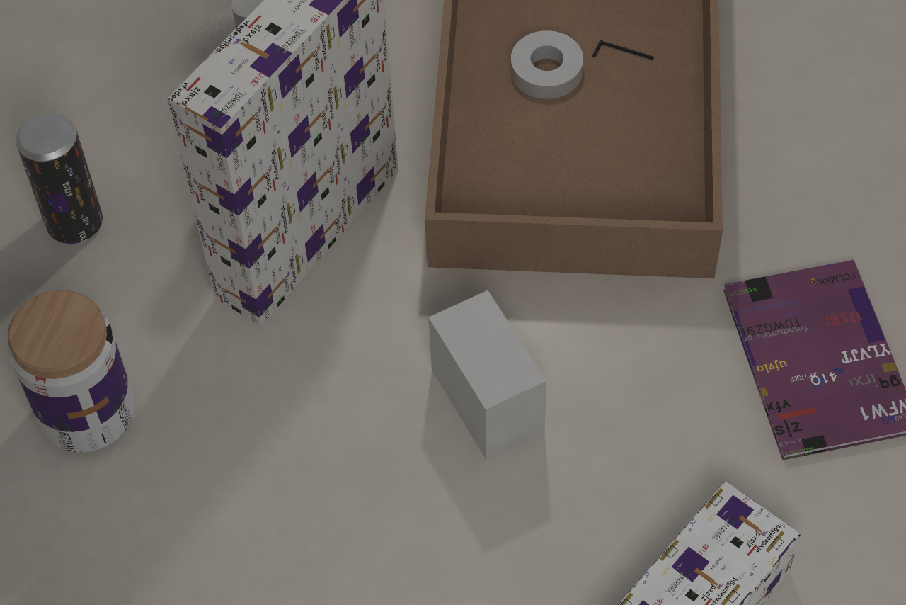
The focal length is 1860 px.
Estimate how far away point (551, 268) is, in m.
1.685
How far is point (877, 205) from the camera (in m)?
1.722
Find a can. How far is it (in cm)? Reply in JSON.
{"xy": [59, 178], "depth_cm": 163.2}
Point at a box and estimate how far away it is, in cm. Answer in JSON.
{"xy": [285, 142], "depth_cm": 153.1}
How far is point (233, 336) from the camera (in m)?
1.660
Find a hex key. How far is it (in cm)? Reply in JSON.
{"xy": [620, 48], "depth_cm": 182.5}
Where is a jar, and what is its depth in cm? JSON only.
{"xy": [71, 370], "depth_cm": 149.2}
